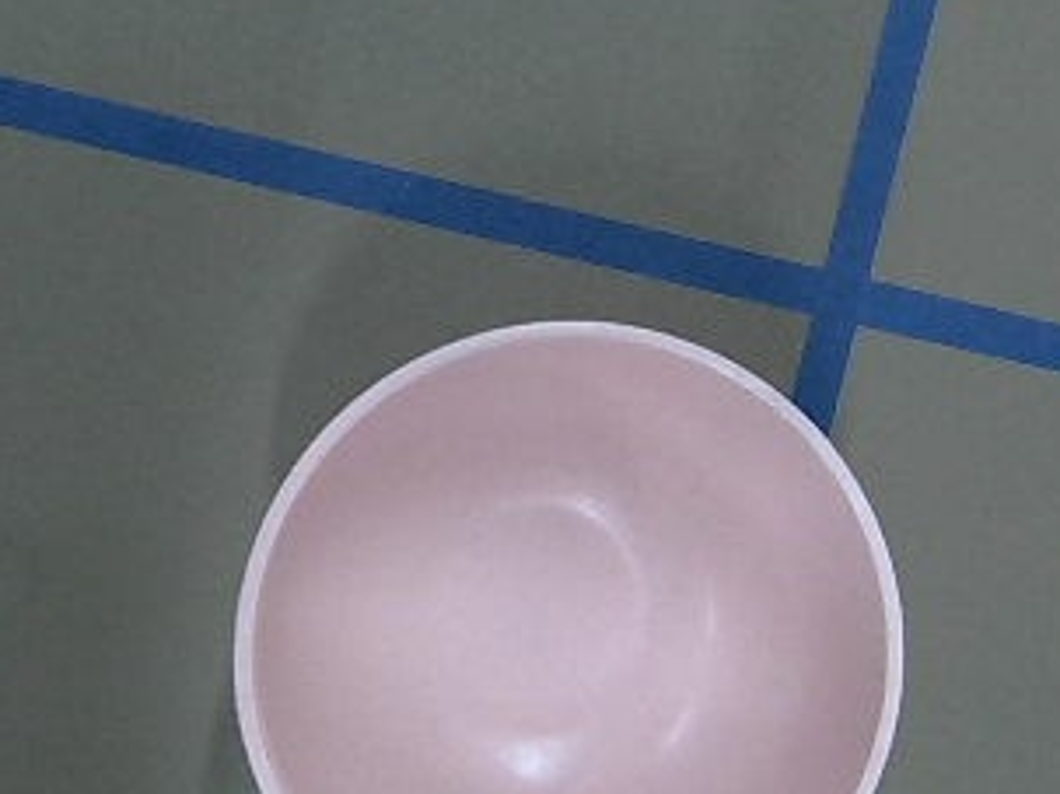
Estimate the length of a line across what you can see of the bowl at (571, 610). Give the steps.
Real size ≈ 12.4 cm
Edge pixels: (236, 655), (900, 655)
Apparent size = 900 − 236 = 664 px
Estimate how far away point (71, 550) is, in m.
0.352
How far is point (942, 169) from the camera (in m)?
0.353
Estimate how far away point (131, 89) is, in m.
0.345
